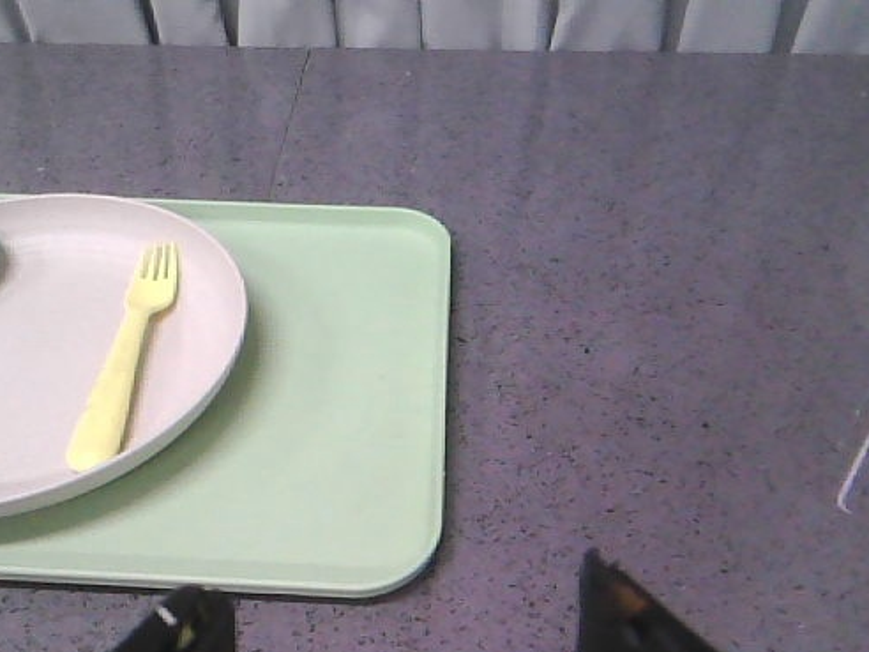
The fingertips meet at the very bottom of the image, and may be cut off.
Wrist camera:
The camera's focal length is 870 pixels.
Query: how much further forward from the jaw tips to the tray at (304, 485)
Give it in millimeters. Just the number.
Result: 242
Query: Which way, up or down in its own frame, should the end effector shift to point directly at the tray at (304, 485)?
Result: down
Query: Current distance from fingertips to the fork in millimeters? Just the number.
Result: 306
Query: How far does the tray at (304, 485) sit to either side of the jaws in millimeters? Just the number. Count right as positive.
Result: -39
